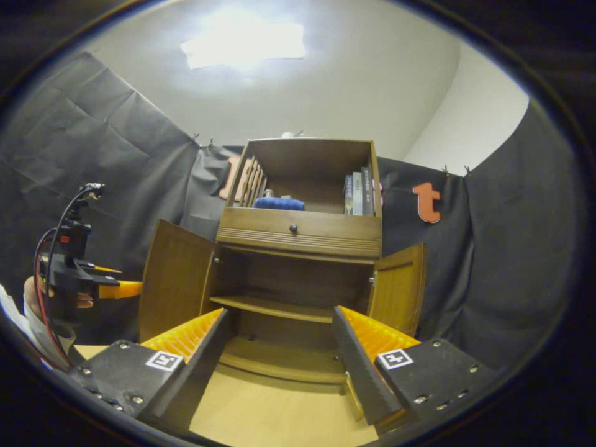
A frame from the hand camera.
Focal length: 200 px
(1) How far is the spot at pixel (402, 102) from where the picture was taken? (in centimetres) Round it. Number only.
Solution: 154
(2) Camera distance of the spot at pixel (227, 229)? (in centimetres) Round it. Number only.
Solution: 63
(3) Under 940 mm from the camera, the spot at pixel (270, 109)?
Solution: no
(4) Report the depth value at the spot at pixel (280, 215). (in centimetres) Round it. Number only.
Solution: 63
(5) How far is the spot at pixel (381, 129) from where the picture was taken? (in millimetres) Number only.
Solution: 1935
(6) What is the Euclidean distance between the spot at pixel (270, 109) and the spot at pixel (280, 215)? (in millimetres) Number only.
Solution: 1721
